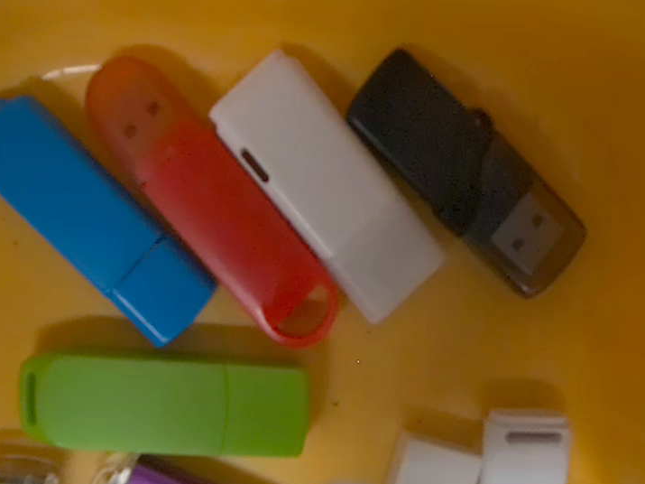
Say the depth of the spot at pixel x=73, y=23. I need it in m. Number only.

0.112

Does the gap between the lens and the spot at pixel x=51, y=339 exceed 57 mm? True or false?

True.

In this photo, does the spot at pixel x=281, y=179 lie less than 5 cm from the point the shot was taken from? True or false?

False.

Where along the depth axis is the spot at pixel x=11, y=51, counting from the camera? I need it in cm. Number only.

11.3

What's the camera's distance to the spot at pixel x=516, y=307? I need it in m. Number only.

0.131

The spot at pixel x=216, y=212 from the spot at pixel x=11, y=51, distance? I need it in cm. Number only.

4.5

